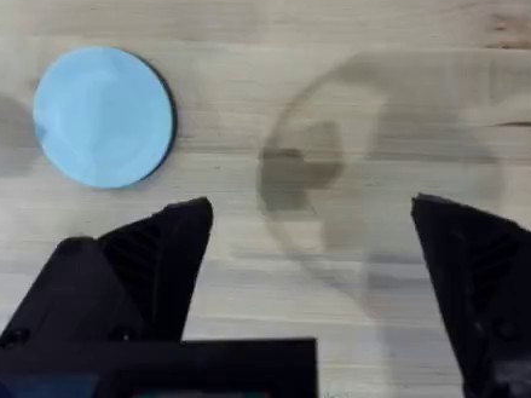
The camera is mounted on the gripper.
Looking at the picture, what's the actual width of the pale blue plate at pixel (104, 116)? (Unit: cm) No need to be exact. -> 12 centimetres.
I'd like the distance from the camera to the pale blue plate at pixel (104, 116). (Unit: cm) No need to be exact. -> 36 centimetres.
